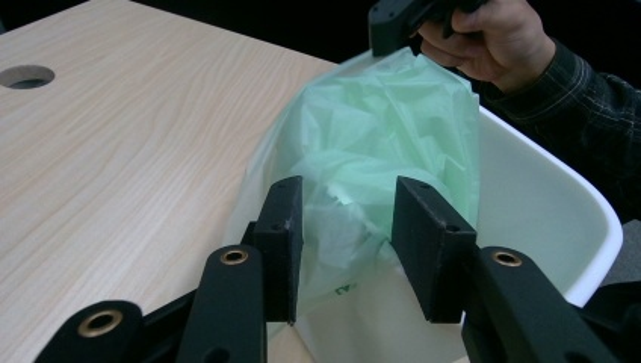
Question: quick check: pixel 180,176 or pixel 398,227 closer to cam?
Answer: pixel 398,227

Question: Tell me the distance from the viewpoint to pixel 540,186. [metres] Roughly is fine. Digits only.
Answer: 0.17

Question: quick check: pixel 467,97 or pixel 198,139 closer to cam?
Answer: pixel 467,97

